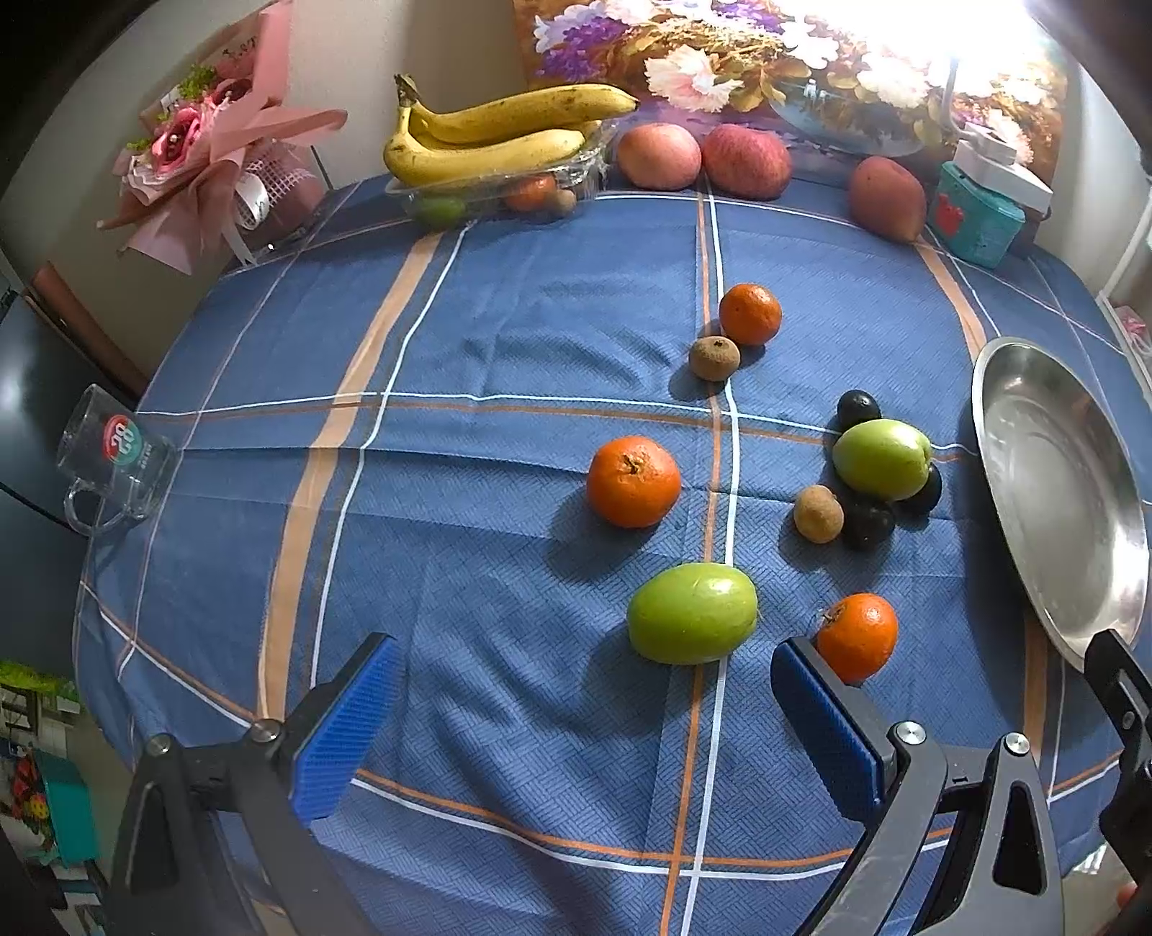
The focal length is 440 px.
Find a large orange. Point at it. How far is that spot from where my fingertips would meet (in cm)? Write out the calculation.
Where the fingertips would meet: at (582, 621), depth ≈ 13.1 cm
Large orange: at (633, 479), depth ≈ 17.6 cm
Forward = object depth - fingertip depth = 17.6 - 13.1 = 4.5 cm
Right of the fingertips ≈ 2.1 cm
Down from the fingertips ≈ -4.6 cm
Straight-line distance = √(forward² + right² + down²) = √(4.5² + 2.1² + (-4.6)²) = 6.8 cm
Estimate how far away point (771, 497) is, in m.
0.196
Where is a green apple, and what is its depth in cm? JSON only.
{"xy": [882, 459], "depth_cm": 15.9}
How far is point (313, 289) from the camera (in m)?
0.318
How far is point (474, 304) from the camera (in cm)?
26.8
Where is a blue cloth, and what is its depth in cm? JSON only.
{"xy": [549, 781], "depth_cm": 15.9}
